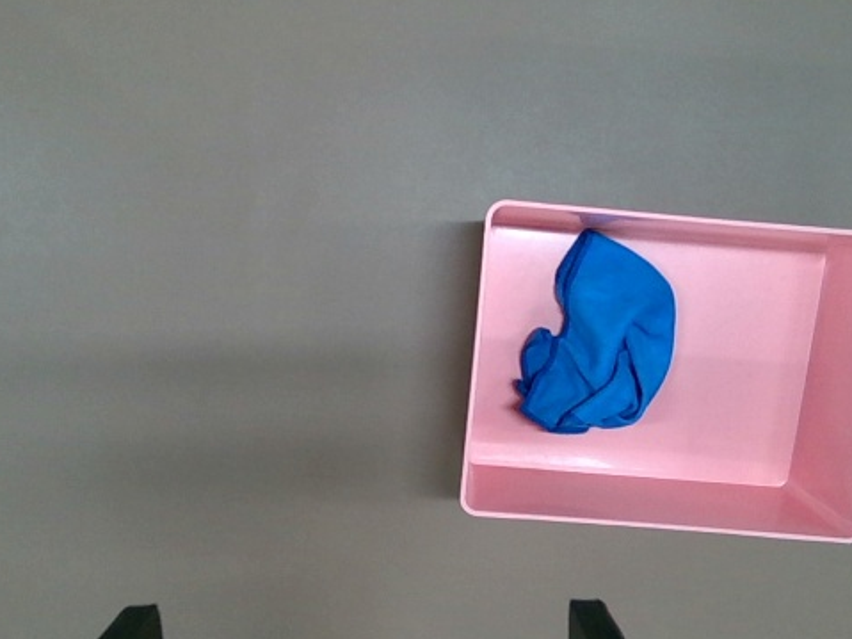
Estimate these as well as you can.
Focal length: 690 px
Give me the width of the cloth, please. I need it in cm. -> Approximately 9.8cm
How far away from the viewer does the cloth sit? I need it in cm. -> Approximately 57.6cm
